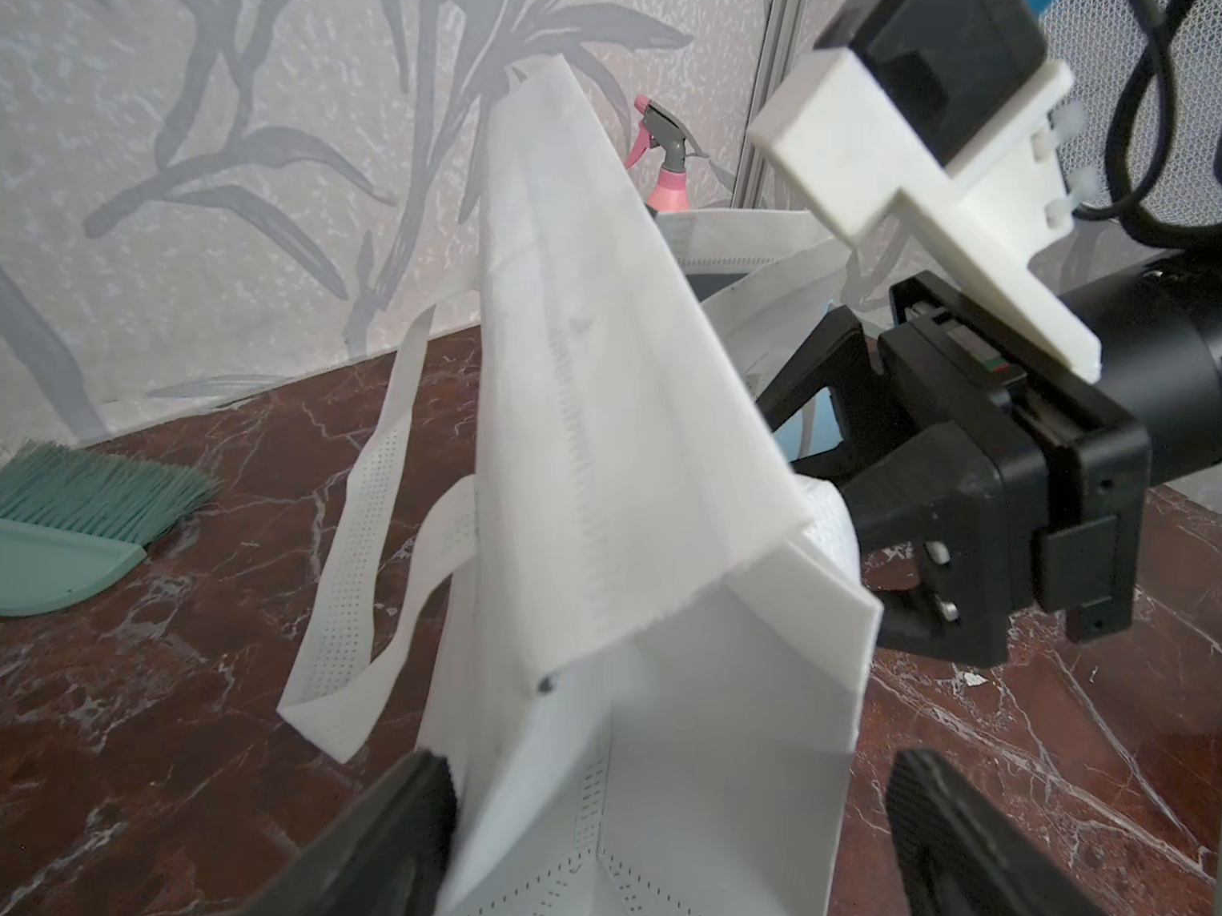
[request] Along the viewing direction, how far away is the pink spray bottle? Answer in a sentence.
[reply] The pink spray bottle has a depth from the camera of 22.4 in.
